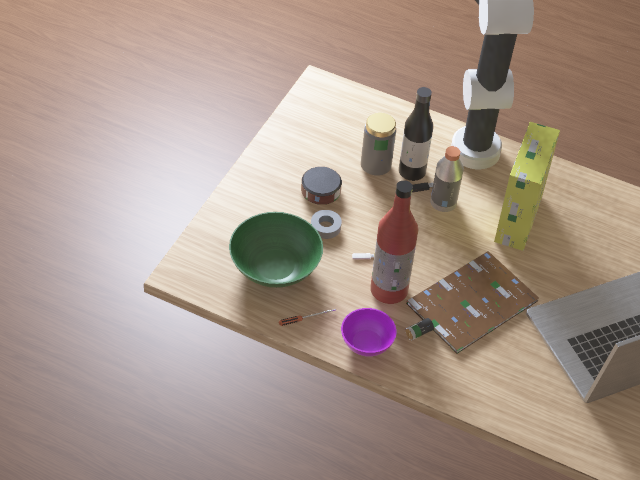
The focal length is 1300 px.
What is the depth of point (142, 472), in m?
3.082
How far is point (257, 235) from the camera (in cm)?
263.4
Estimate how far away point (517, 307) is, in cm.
256.5
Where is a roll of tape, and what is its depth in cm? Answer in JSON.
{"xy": [327, 218], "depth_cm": 269.2}
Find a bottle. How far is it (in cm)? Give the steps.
Location: (395, 249)
Edges: (376, 239), (415, 244)
Apparent size = √((415 − 376)² + (244 − 239)²) = 39 px
True size ≈ 7.3 cm
Depth = focal length × true size ÷ apparent size = 1300 × 7.3 ÷ 39 = 243.3 cm
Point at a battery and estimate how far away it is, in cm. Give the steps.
Location: (419, 329)
Edges: (407, 334), (432, 322)
Apparent size = √((432 − 407)² + (334 − 322)²) = 28 px
True size ≈ 5.6 cm
Depth = focal length × true size ÷ apparent size = 1300 × 5.6 ÷ 28 = 260.0 cm
